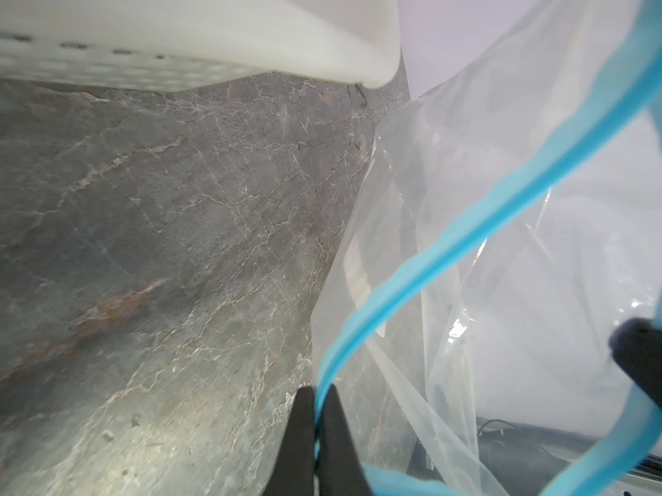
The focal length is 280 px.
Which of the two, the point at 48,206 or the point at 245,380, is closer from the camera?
the point at 48,206

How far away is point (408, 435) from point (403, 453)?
22 millimetres

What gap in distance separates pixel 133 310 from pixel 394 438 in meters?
0.31

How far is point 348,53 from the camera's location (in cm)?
8.0

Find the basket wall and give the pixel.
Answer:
(166, 42)

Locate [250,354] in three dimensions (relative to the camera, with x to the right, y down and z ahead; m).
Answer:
(-0.049, 0.060, 0.167)

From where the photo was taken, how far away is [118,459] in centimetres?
10.8

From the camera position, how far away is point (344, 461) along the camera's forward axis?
6.4 centimetres

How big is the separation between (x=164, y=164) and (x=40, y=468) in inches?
4.71

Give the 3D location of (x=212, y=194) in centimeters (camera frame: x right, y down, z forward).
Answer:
(-6.8, -2.8, 15.4)

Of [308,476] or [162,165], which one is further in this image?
[162,165]

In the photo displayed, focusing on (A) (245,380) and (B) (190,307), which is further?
(A) (245,380)

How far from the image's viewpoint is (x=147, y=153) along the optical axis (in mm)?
127

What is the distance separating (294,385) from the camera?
196mm

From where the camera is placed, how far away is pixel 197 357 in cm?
13.9

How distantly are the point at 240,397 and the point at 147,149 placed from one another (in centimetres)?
13.4

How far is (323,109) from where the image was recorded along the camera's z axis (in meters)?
0.26

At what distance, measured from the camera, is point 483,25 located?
0.48m
